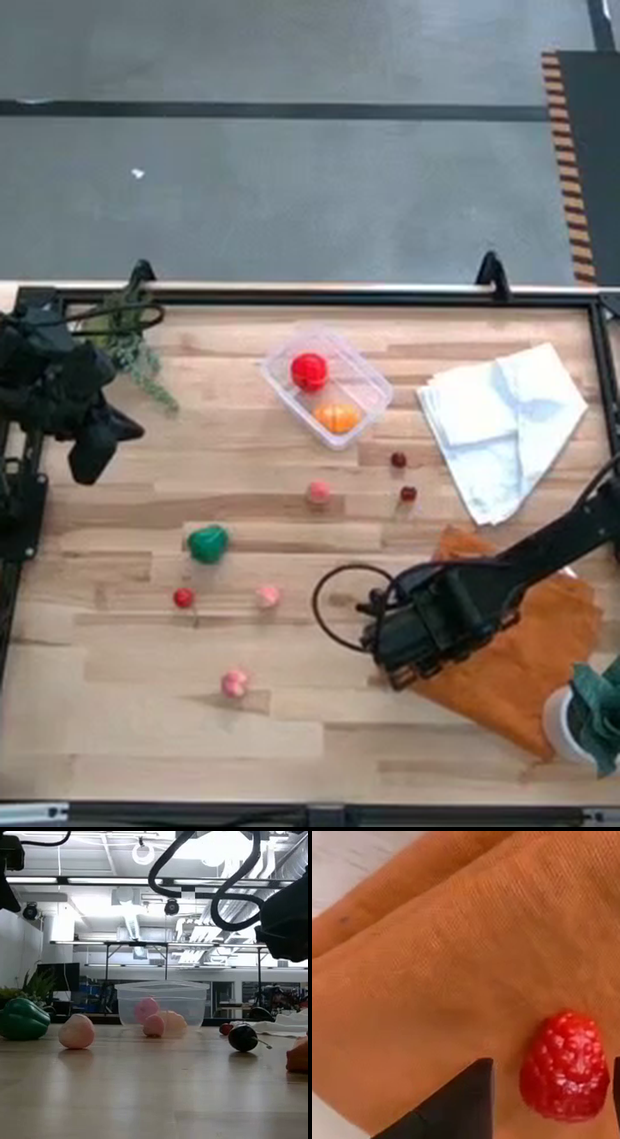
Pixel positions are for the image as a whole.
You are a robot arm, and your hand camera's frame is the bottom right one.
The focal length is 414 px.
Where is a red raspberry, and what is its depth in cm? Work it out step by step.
Pixel: (566, 1067)
Opposite edges: (554, 1118), (580, 1014)
Span in the image = sqrt((580 - 554)^2 + (1118 - 1014)^2) = 107 px
True span ≈ 2.6 cm
Depth = focal length * true span / span in the image = 414 * 2.6 / 107 = 10.1 cm
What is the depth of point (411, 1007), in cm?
10.8
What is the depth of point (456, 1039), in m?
0.11
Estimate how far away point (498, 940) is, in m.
0.10
